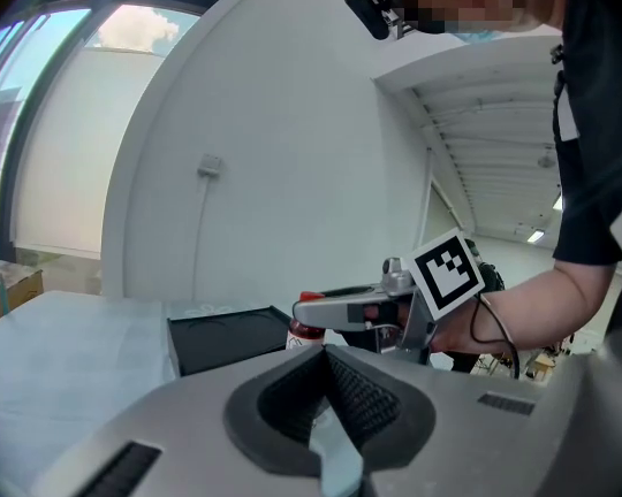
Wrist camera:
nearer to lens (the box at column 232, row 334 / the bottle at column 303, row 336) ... The bottle
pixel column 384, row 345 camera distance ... 19 centimetres
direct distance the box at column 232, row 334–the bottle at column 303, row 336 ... 18 centimetres
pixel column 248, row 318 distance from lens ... 36 centimetres
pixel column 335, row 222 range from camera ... 104 centimetres
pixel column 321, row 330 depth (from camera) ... 19 centimetres
